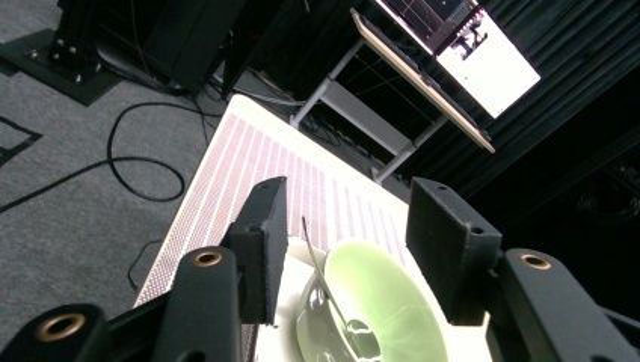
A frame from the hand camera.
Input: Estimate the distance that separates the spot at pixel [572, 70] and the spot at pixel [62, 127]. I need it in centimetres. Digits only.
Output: 289.3
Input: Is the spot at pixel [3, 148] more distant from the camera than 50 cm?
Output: yes
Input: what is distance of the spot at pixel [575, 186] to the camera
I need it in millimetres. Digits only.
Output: 1518
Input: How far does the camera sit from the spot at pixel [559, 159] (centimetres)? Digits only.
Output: 152.1
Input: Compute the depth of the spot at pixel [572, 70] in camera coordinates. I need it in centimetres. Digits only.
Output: 223.3
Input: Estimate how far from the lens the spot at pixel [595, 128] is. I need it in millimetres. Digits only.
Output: 1431
